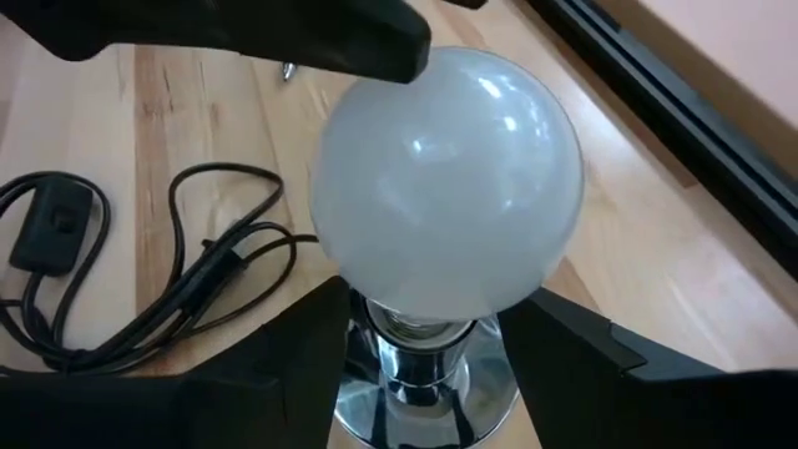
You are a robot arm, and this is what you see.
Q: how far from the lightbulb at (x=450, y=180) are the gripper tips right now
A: 1.9 inches
